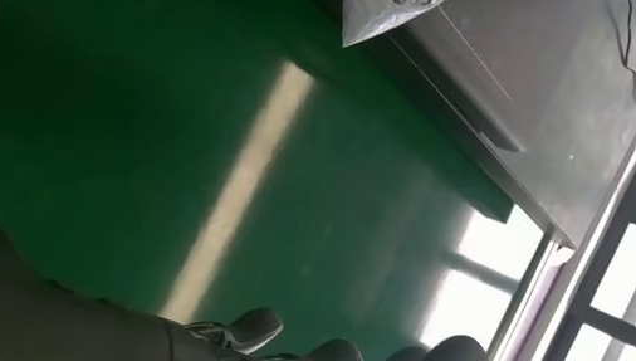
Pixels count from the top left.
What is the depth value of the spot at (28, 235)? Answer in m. roughly 0.288 metres
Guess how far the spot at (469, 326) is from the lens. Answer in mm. roughly 639 millimetres
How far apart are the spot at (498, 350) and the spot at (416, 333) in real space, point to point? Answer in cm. roughly 21.7 centimetres
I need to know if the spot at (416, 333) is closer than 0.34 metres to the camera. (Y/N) N
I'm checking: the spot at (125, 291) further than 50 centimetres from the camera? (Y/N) N
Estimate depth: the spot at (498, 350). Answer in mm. roughly 713 millimetres
